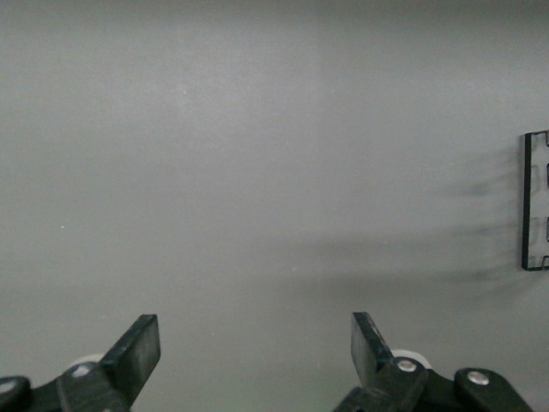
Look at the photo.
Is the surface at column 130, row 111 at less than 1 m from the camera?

Yes

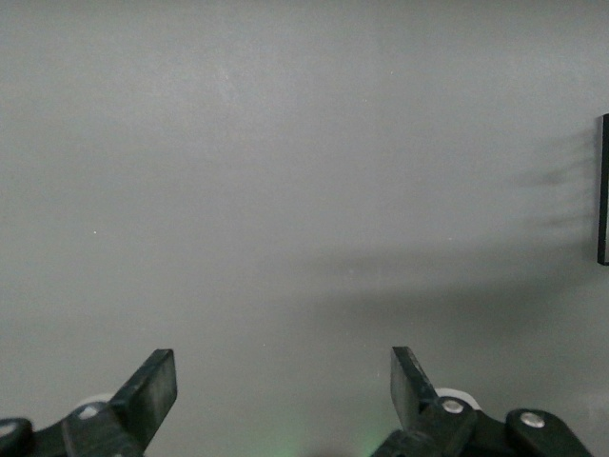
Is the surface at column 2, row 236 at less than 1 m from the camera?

Yes

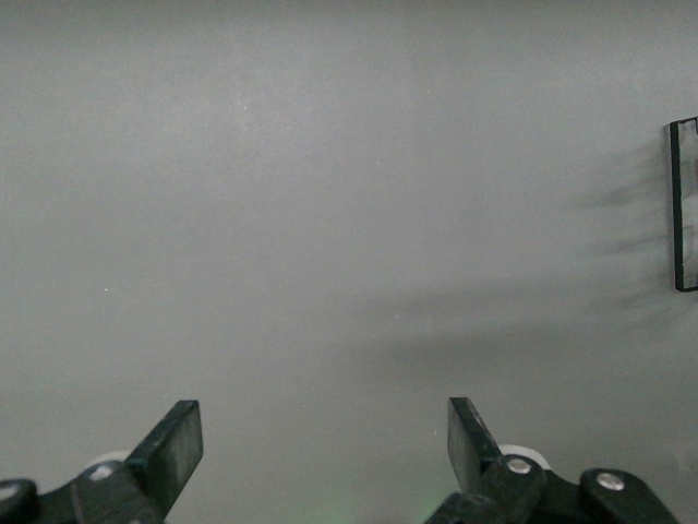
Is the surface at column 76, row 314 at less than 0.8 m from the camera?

Yes

